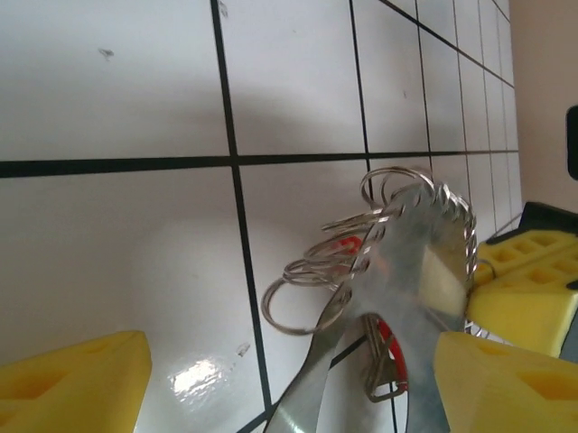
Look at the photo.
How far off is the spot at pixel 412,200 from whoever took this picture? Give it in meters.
Approx. 0.110 m
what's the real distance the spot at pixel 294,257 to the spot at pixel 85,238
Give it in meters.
Approx. 0.086 m
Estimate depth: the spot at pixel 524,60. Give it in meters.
Approx. 0.592 m
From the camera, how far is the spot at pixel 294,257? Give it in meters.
Approx. 0.157 m
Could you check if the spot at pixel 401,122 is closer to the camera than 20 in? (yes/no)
Yes
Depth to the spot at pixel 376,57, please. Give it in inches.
Approx. 8.6 in
